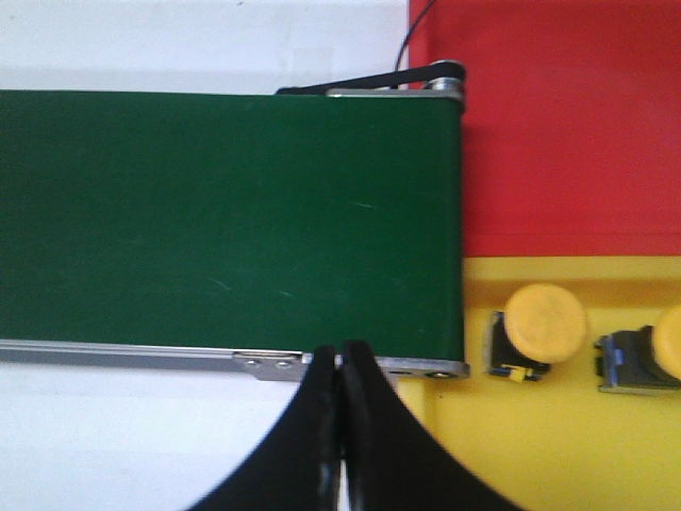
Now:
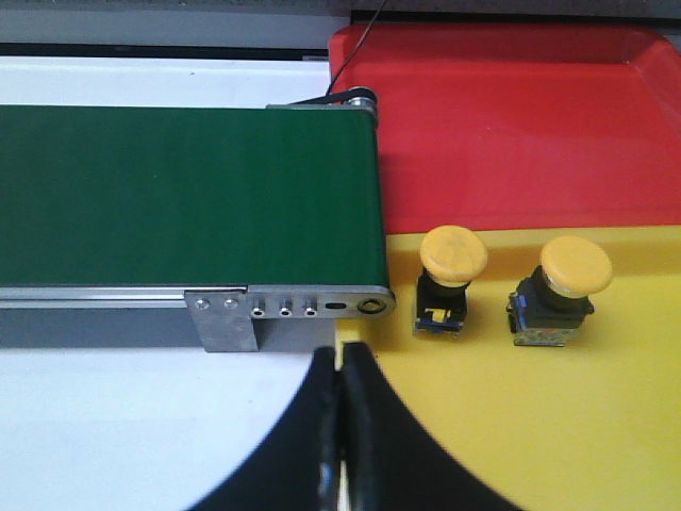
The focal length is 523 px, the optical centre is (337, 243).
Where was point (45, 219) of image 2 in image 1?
[83, 252]
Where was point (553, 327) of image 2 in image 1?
[652, 391]
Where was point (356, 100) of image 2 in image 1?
[440, 82]
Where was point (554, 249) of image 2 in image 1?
[674, 327]
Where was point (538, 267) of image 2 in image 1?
[647, 333]
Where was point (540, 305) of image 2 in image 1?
[639, 369]
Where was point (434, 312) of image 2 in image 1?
[513, 369]
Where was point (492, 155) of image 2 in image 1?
[600, 130]
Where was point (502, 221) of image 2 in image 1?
[603, 227]
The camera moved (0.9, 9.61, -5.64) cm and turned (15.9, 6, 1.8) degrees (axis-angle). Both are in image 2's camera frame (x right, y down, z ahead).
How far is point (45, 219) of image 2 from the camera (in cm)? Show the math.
Same point in image 1: (83, 252)
Lens distortion: small
With the camera's turn undone = (83, 252) rotated by (-15.9, -6, -1.8) degrees = (-1, 417)
Parallax in y = 417 - 219 = 198 px
Pixels from centre = 417 - 243 = 174 px
Depth = (focal length × move down - pixels from centre × move ahead) / parallax = (523 × 9.61 - 174 × (-5.64)) / 198 = (5026.03 - (-981.36)) / 198 = 6007.39 / 198 = 30.3 cm
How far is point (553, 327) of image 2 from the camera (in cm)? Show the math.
Same point in image 1: (652, 391)
Lens distortion: small
With the camera's turn undone = (652, 391) rotated by (-15.9, -6, -1.8) degrees = (621, 541)
Parallax in y = 541 - 327 = 214 px
Pixels from centre = 541 - 243 = 298 px
Depth = (focal length × move down - pixels from centre × move ahead) / parallax = (523 × 9.61 - 298 × (-5.64)) / 214 = (5026.03 - (-1680.72)) / 214 = 6706.75 / 214 = 31.3 cm
